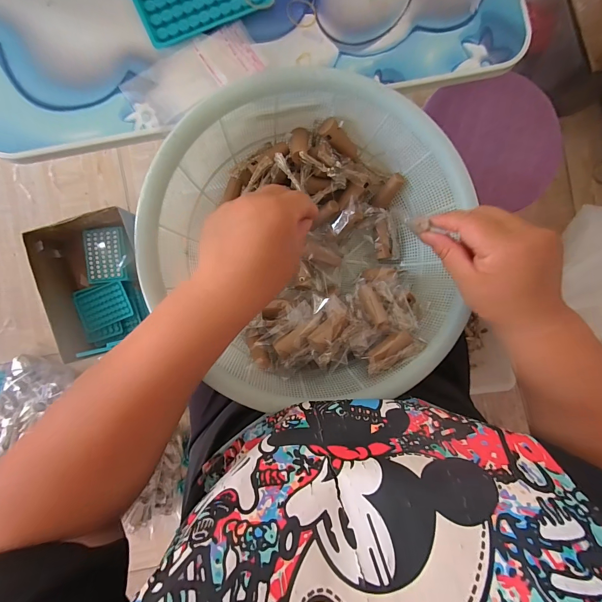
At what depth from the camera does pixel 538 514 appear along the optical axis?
0.173 m

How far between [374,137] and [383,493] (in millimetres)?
351

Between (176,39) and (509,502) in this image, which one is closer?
(509,502)

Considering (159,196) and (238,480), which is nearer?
(238,480)

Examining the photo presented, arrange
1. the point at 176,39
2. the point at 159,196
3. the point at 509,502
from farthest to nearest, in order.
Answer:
the point at 176,39 > the point at 159,196 > the point at 509,502

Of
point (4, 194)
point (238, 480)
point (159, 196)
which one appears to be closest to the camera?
point (238, 480)

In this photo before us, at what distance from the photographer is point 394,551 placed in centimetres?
17.8

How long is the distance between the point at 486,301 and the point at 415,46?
29.0 centimetres

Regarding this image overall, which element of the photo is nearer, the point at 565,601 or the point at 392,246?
the point at 565,601

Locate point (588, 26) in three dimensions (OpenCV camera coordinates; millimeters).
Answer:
(562, -539, 627)

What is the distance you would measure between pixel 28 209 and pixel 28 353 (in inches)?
15.19

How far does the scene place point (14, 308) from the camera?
0.820 m

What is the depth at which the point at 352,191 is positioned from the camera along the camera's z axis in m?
0.376

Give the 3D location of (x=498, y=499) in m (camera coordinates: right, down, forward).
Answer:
(0.110, 0.110, 0.182)

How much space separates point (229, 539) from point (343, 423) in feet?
0.347

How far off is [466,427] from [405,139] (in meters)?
0.291

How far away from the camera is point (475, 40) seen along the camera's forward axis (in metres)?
0.348

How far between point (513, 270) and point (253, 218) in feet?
0.632

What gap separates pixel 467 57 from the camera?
348 mm

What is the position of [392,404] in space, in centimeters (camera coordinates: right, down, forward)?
(7.3, 8.3, 25.9)

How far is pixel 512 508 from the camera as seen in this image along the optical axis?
178mm

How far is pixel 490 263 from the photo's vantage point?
24.0 centimetres

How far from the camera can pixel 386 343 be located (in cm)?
34.2
